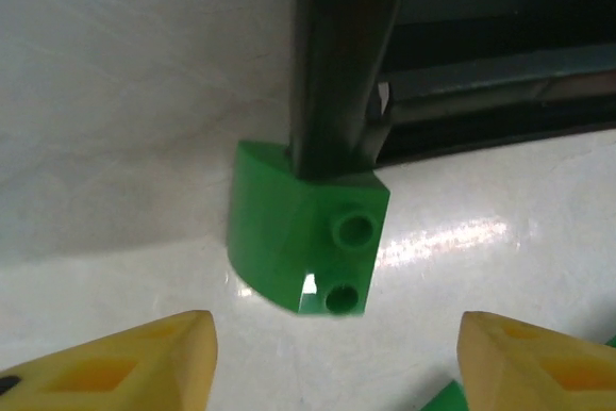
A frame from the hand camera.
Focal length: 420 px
in gripper frame, up/down to the curved green brick @ column 303, row 239 in mm? Answer in JSON. Positive means down.
Answer:
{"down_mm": -24}
What depth does the camera see the curved green brick @ column 303, row 239 at in mm? Answer in JSON.
Answer:
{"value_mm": 85}
